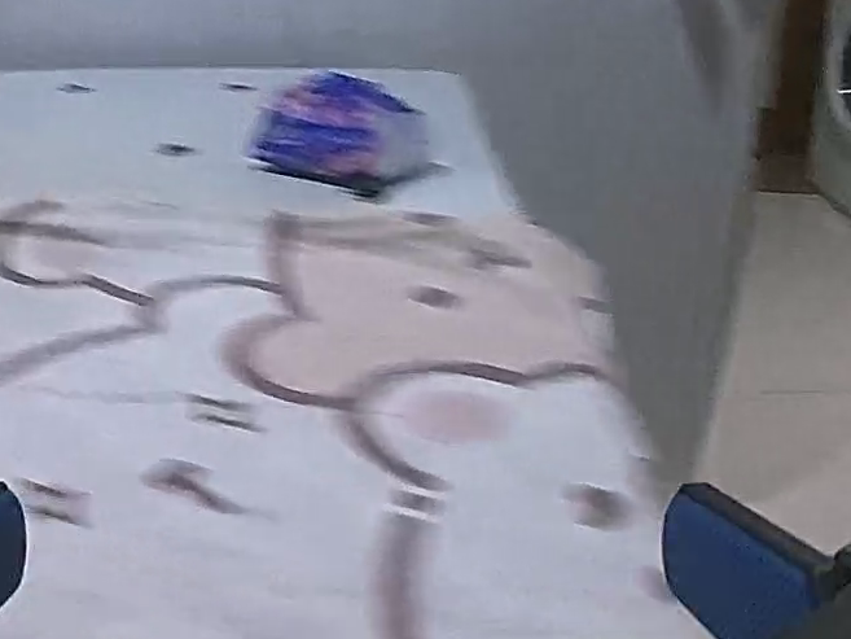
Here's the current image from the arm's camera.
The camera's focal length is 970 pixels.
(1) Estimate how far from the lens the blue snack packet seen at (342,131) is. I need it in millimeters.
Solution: 741 millimeters
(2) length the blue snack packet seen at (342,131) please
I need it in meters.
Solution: 0.135 meters
